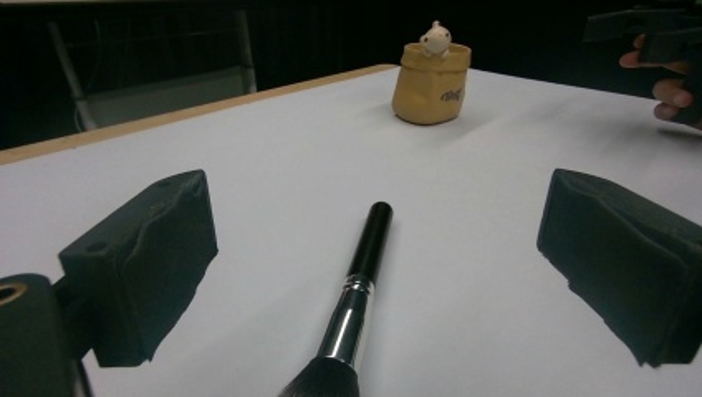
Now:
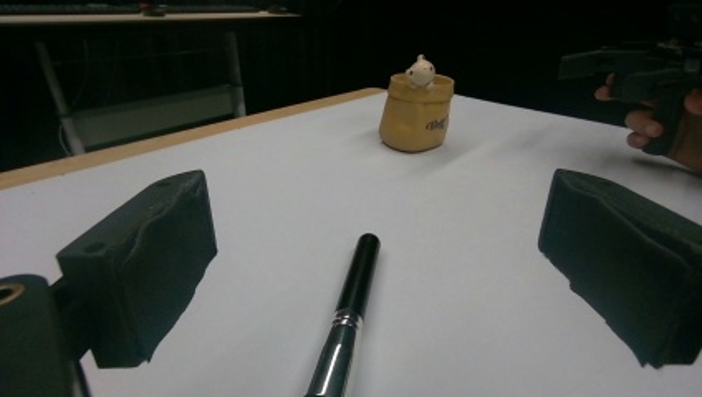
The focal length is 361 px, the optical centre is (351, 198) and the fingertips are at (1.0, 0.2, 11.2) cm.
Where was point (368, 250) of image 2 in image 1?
[380, 218]
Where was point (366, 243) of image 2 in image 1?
[379, 211]
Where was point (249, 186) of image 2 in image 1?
[258, 159]
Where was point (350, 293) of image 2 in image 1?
[361, 259]
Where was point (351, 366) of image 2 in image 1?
[362, 333]
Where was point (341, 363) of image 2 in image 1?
[353, 327]
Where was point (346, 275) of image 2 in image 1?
[357, 245]
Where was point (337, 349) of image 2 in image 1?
[348, 314]
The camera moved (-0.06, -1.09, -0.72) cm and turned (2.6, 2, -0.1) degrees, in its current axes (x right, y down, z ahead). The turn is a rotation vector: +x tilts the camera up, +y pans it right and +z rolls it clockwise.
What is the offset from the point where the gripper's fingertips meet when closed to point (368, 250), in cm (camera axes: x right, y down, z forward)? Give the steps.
Same point in image 1: (380, 218)
Lens distortion: small
With the camera's turn undone = (380, 218) rotated by (-2.6, -2, 0.1) degrees = (367, 234)
Parallax in y = 234 − 250 = -16 px
Pixels from centre = 234 − 198 = 36 px
Depth = (focal length × move down − pixels from centre × move ahead) ÷ parallax = (361 × (-1.09) − 36 × (-0.72)) ÷ (-16) = (-393.49 − (-25.92)) ÷ (-16) = -367.57 ÷ (-16) = 23.0 cm
Right of the camera = (x − centre x) × depth ÷ focal length = (368 − 351) × 23.0 ÷ 361 = 1.1 cm
Down from the camera = (y − centre y) × depth ÷ focal length = (250 − 198) × 23.0 ÷ 361 = 3.3 cm
From the fingertips = (right, down, depth) − fingertips = (1.1, 3.3, 23.0) − (1.0, 0.2, 11.2) = (0.1, 3.1, 11.8) cm
Between the fingers? no
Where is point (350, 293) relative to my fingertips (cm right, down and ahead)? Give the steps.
Same point in image 1: (361, 259)
Lens distortion: small
With the camera's turn undone = (361, 259) rotated by (-2.6, -2, 0.1) degrees = (348, 276)
Parallax in y = 276 − 293 = -17 px
Pixels from centre = 276 − 198 = 78 px
Depth = (focal length × move down − pixels from centre × move ahead) ÷ parallax = (361 × (-1.09) − 78 × (-0.72)) ÷ (-17) = (-393.49 − (-56.16)) ÷ (-17) = -337.33 ÷ (-17) = 19.8 cm
Right of the camera = (x − centre x) × depth ÷ focal length = (350 − 351) × 19.8 ÷ 361 = -0.1 cm
Down from the camera = (y − centre y) × depth ÷ focal length = (293 − 198) × 19.8 ÷ 361 = 5.2 cm
From the fingertips = (right, down, depth) − fingertips = (-0.1, 5.2, 19.8) − (1.0, 0.2, 11.2) = (-1.1, 5.0, 8.6) cm
Between the fingers? no
